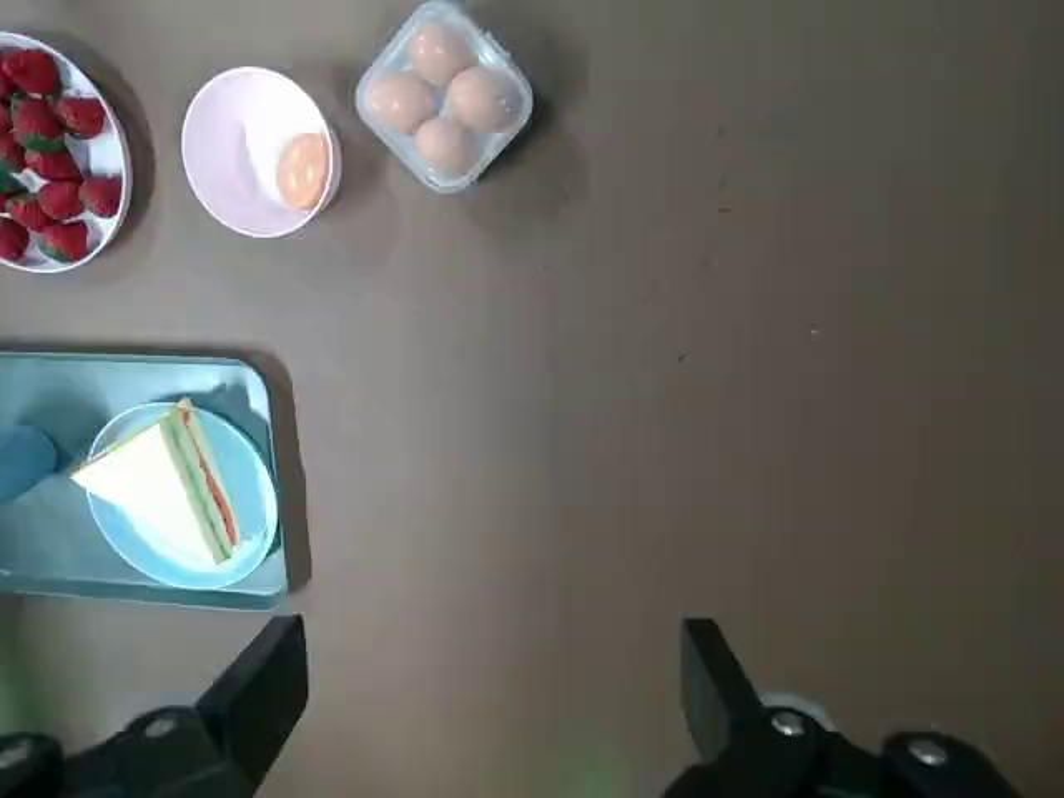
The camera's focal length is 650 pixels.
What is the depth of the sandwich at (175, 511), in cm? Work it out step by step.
Physical size ≈ 13.3 cm
Opposite edges: (129, 437), (209, 564)
Size in the image = √((209 - 129)² + (564 - 437)²) = 150 px
Distance from the camera = focal length · physical size / size in the image = 650 · 13.3 / 150 = 57.6 cm
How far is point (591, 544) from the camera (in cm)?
57.6
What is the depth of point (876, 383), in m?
0.51
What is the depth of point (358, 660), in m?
0.64
